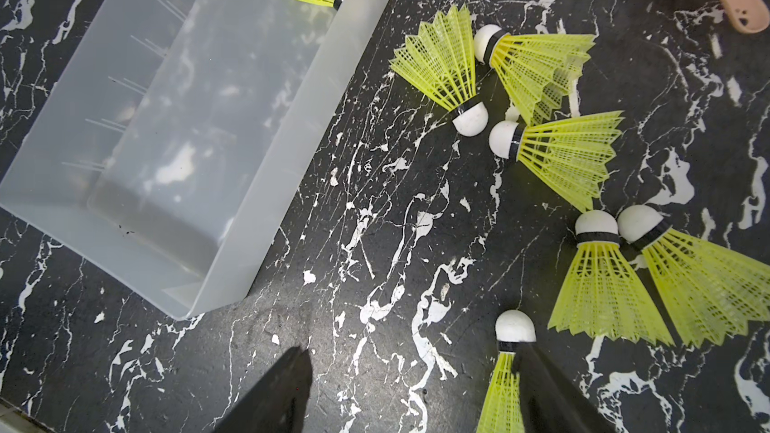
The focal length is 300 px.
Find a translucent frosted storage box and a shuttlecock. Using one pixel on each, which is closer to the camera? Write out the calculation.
Translucent frosted storage box: at (159, 168), depth ≈ 26.5 cm
Shuttlecock: at (718, 289), depth ≈ 17.4 cm
Depths: 17.4 < 26.5
Answer: shuttlecock
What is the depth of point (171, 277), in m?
0.225
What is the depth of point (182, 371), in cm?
24.3
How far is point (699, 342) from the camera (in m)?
0.180
